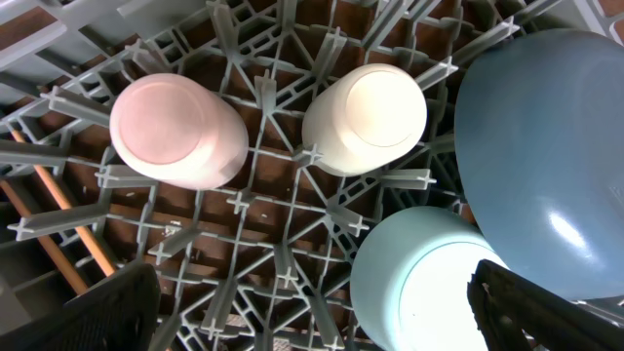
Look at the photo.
For the jaws to reach the white cup at <365, 120>, they need to travel 31 mm to the right, 25 mm up and 101 mm forward.
Counting only the direction the gripper points, the light blue bowl at <540, 107> is ahead of the jaw tips by 114 mm.
Measured in the wrist cam image, the light blue bowl at <540, 107>'s vertical distance from the end effector's aim line is 30 mm up.
The light blue bowl at <540, 107> lies to the gripper's right.
